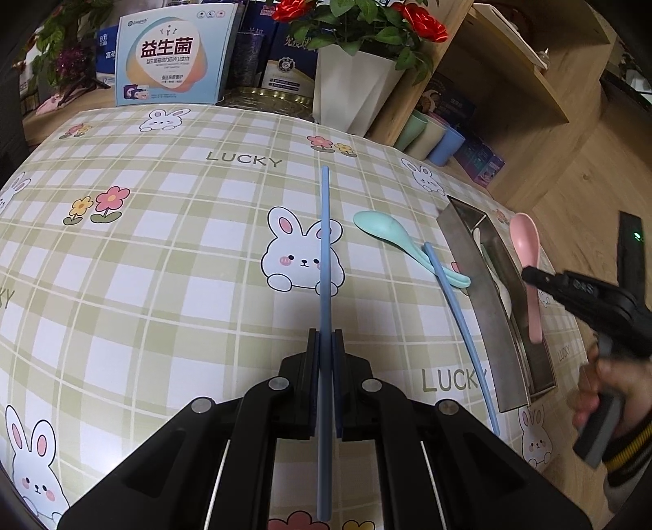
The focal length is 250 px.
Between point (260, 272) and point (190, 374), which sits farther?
point (260, 272)

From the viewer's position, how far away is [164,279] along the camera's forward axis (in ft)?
0.521

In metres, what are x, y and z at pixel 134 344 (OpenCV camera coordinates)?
(-0.125, 0.048, 0.125)

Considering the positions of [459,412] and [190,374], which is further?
[190,374]

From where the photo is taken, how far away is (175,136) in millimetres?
262

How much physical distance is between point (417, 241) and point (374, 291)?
0.106 m

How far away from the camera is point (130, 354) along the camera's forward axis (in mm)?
120

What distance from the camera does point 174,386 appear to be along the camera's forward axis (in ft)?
0.401

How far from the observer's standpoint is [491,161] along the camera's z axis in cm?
55.5

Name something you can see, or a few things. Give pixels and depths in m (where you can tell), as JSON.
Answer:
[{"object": "pink spoon", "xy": [528, 261], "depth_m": 0.213}, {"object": "metal tray", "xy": [487, 302], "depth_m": 0.229}, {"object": "blue chopstick", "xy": [324, 253]}, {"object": "printed box", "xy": [171, 53]}, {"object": "table", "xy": [171, 261], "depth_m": 0.169}, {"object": "mint spoon", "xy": [391, 237], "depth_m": 0.248}]

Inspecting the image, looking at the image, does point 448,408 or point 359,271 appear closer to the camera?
point 448,408

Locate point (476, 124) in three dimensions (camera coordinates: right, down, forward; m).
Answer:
(0.531, -0.512, 0.648)

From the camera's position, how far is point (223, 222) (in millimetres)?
207

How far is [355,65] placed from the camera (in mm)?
308

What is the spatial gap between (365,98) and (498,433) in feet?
1.720

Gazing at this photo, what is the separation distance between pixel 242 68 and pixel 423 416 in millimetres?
701

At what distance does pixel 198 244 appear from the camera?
0.608ft

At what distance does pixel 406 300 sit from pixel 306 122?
1.154 ft
